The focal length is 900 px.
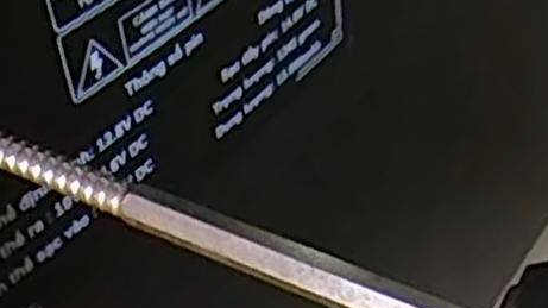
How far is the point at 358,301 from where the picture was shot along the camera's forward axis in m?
0.134

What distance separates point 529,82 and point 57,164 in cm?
71.0

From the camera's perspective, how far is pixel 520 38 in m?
0.791

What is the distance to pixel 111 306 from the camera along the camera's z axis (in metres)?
0.661

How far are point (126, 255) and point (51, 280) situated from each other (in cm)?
5.7

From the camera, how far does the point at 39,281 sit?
654mm

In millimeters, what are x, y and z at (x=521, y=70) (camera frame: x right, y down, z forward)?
(217, -73, 798)

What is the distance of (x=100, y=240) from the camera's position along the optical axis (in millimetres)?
663

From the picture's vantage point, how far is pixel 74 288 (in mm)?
660

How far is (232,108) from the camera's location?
319 millimetres

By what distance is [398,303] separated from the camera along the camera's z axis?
132mm

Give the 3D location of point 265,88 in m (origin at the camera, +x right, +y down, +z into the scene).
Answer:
(-0.003, -0.024, 0.332)

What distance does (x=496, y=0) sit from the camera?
2.559ft

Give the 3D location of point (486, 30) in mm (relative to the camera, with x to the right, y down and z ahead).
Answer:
(184, -107, 784)
